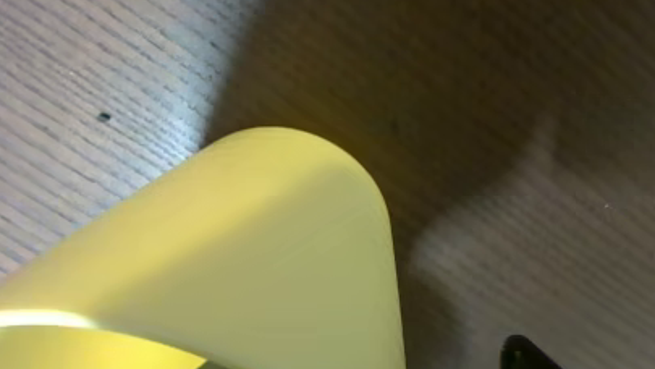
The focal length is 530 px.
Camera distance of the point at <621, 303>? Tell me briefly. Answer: Depth: 0.144 m.
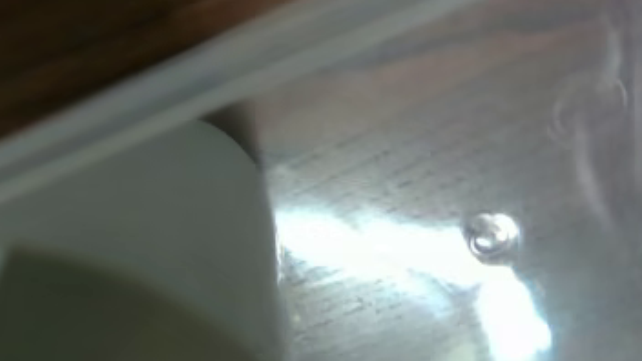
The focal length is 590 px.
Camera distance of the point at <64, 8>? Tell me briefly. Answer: Depth: 0.139 m.
